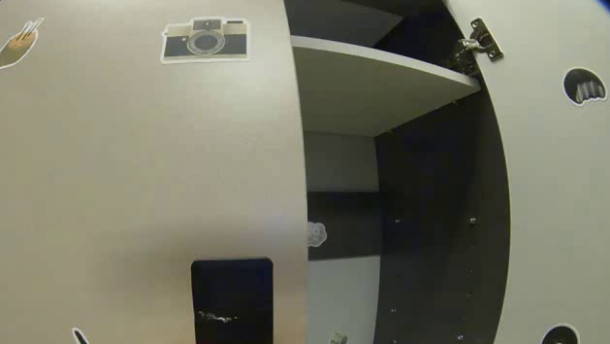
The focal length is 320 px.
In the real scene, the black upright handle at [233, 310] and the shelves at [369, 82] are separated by 29.5 cm, point to point.
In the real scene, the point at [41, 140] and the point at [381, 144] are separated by 50.4 cm, point to point.
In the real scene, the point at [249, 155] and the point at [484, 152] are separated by 28.0 cm, point to point.
